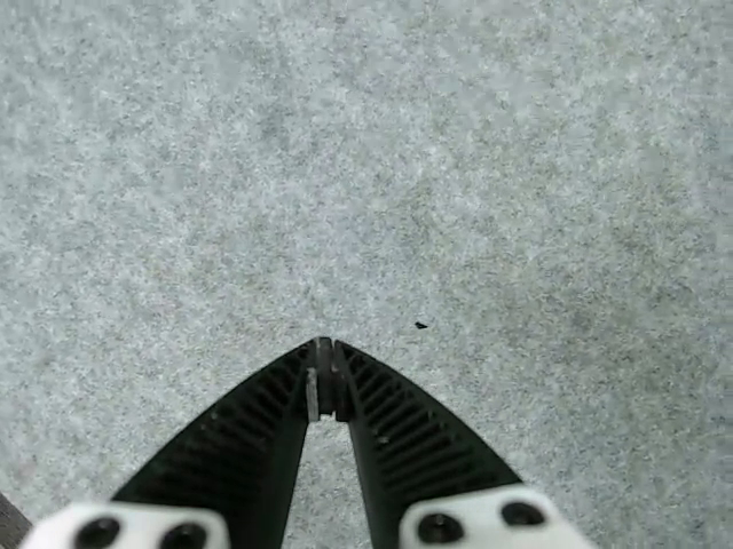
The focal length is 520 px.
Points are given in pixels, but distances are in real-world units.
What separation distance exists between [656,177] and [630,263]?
0.042 metres

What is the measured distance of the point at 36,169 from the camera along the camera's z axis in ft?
0.865

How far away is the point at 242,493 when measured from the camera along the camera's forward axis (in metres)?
0.083

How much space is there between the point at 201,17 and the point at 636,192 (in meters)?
0.223

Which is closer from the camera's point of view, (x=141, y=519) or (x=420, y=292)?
(x=141, y=519)

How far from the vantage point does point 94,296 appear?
0.882 ft

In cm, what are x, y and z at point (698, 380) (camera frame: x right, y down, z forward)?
(16.7, 5.3, 25.3)

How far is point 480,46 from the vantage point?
0.250 metres

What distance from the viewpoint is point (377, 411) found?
10.3 cm

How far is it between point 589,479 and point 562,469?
0.014 metres

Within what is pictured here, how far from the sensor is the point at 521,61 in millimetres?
248

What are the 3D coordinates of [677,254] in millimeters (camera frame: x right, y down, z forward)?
(153, -7, 246)

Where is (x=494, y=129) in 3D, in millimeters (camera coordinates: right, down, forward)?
(68, -67, 249)

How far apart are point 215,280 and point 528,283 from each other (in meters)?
0.155

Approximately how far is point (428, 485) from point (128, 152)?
0.767ft

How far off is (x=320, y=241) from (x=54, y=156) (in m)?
0.140

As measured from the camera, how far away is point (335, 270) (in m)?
0.259

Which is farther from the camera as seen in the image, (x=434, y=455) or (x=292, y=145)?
(x=292, y=145)

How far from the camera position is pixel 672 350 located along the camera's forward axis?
25.2 cm

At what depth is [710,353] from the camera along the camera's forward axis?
9.89 inches

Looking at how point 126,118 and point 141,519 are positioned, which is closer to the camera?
point 141,519
